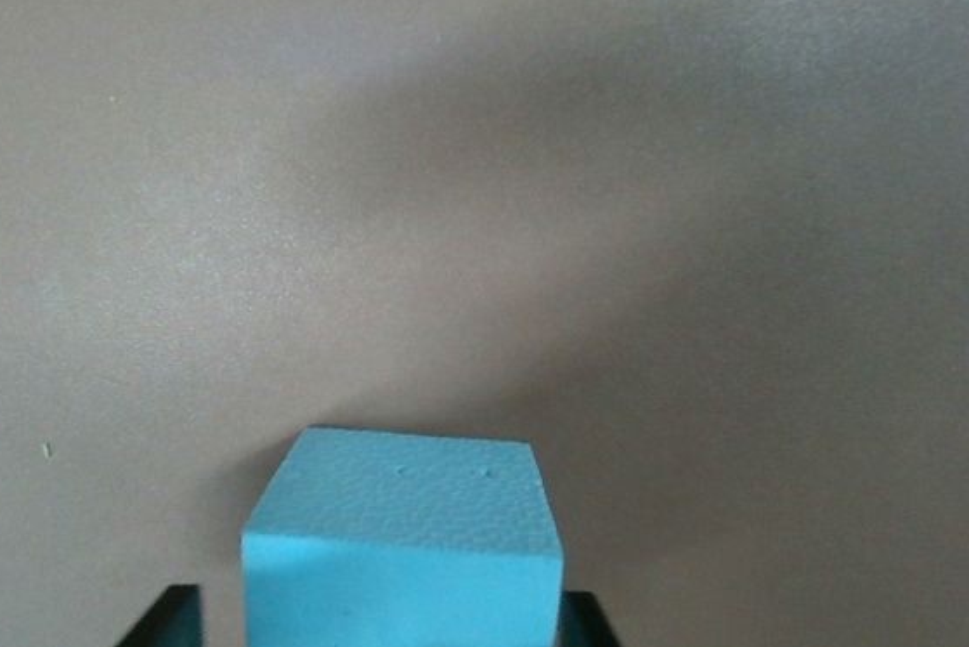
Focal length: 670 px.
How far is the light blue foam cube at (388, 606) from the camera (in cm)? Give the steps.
Physical span ≈ 5.8 cm
Endpoints: (247, 606), (557, 606)
Span in pixels = 557 − 247 = 310 px
Depth = focal length × physical span / span in pixels = 670 × 5.8 / 310 = 12.5 cm
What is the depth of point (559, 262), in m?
0.165
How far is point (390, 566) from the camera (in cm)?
12.4
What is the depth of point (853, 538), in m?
0.180
